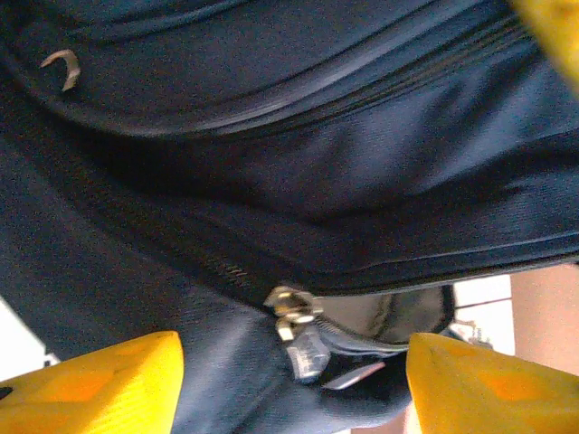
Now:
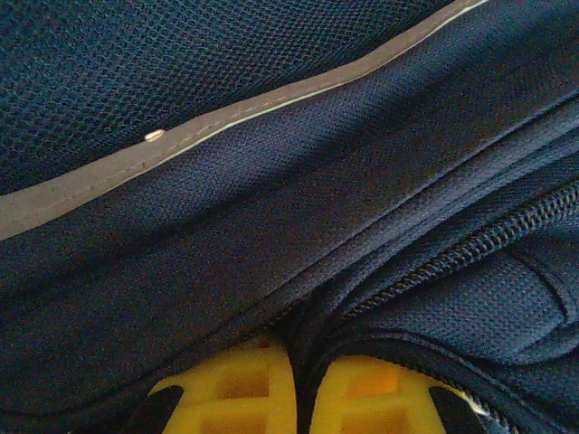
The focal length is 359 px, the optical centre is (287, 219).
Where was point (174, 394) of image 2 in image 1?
on the gripper
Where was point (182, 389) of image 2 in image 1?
on the gripper
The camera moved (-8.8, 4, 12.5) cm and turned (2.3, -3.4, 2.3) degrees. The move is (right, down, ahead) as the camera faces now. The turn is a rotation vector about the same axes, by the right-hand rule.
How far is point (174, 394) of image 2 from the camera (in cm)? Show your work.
Match in image 1: it moves with the camera, so can't triangulate
Depth ≈ 6.2 cm
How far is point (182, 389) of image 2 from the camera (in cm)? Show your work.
Match in image 1: it moves with the camera, so can't triangulate
Depth ≈ 6.3 cm
